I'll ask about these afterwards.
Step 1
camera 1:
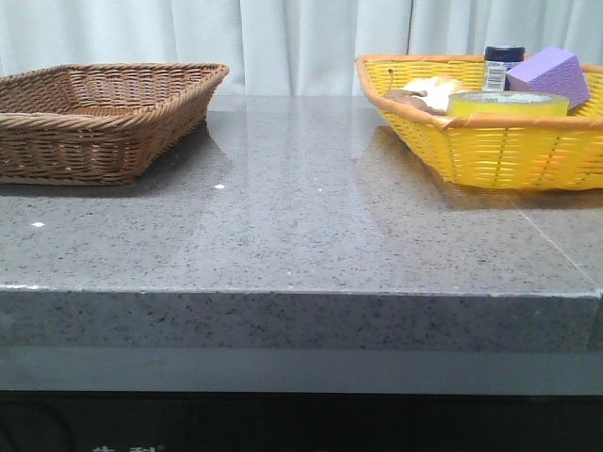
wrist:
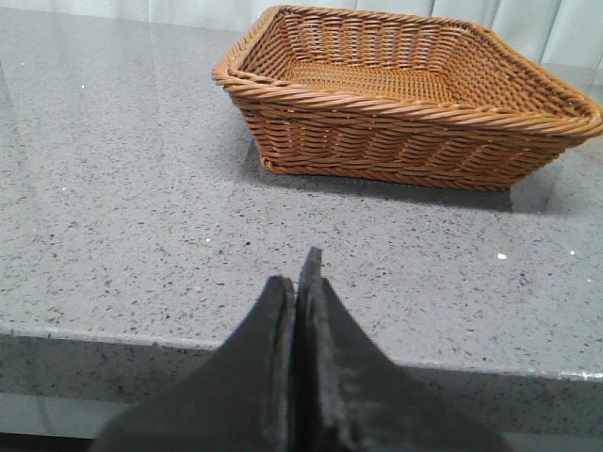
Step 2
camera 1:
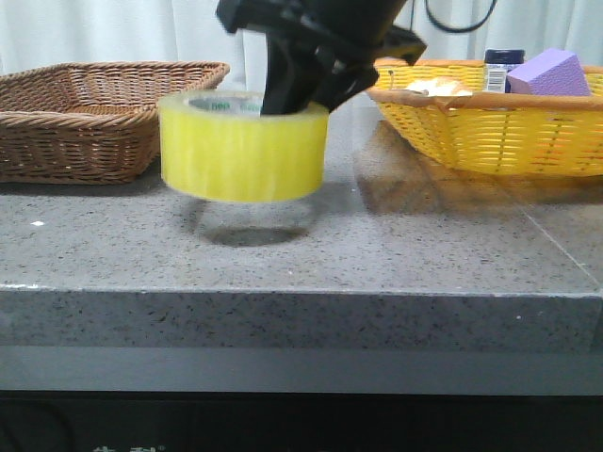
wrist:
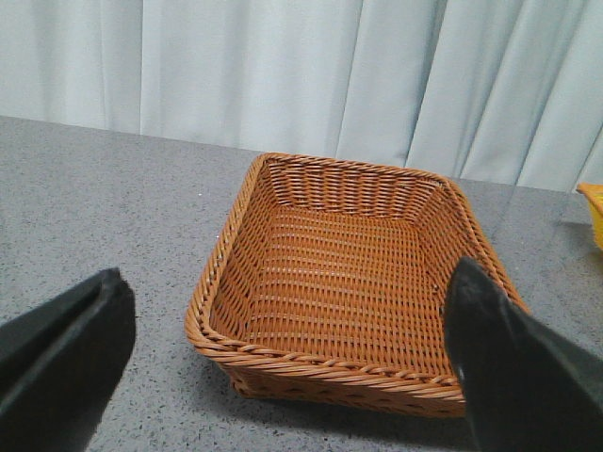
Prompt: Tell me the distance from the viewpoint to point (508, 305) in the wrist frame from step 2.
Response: roughly 0.084 m

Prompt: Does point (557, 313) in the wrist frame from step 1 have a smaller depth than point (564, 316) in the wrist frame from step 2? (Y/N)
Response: Y

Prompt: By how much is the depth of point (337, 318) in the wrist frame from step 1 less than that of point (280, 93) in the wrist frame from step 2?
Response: 0.622 m

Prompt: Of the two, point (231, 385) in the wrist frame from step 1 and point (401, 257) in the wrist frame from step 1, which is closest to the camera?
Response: point (231, 385) in the wrist frame from step 1

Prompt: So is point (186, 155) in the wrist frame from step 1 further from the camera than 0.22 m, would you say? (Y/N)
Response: Y

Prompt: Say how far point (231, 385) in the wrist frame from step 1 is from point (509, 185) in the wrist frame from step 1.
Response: roughly 0.293 m

